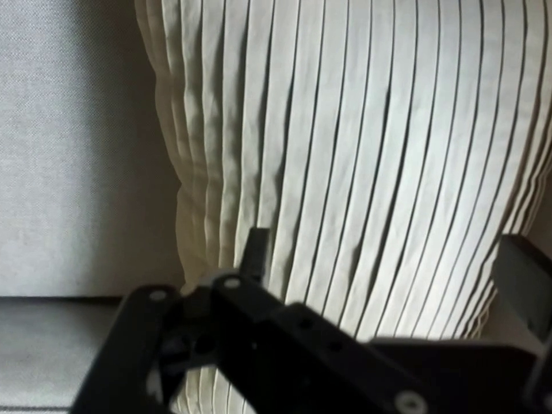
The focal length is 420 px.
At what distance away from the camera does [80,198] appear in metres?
0.35

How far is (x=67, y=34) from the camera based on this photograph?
0.28 meters

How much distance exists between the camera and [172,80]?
234 millimetres

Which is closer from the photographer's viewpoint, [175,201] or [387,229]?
[387,229]

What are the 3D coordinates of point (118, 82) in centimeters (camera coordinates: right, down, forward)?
(-11.0, -8.7, 30.2)

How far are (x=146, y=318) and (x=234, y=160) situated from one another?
0.15 m

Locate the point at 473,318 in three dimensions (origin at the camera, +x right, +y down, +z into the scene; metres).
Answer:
(0.149, 0.085, 0.312)

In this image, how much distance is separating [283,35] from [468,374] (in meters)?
0.17

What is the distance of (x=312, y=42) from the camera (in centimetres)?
20.9

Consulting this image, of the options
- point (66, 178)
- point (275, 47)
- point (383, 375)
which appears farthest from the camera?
point (66, 178)

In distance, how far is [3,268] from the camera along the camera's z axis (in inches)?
14.82

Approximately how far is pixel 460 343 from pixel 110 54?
0.931 feet

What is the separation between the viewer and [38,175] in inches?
13.08

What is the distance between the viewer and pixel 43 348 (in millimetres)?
407

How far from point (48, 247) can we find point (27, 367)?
0.12 m

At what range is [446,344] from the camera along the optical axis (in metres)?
0.09

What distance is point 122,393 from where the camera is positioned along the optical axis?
0.260ft

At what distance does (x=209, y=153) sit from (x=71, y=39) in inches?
5.17

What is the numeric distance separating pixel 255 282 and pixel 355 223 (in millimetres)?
145

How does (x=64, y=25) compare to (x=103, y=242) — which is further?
(x=103, y=242)

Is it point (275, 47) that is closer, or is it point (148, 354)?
point (148, 354)

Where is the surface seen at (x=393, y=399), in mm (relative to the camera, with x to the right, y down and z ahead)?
(19, 32, 68)

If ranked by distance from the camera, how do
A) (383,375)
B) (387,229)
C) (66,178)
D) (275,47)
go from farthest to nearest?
(66,178) → (387,229) → (275,47) → (383,375)
